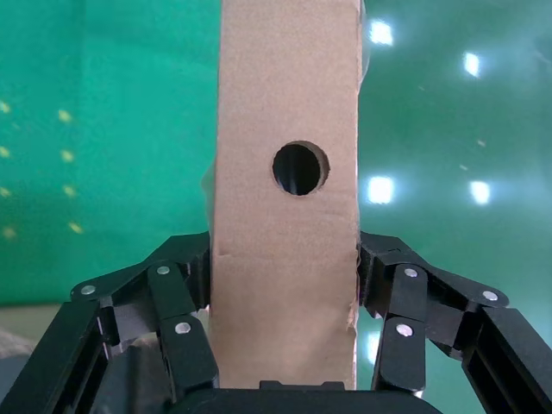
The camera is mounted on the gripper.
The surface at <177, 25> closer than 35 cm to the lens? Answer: no
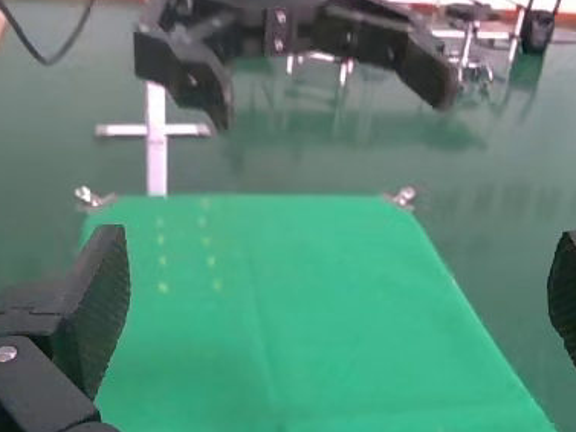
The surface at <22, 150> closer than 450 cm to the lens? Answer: yes
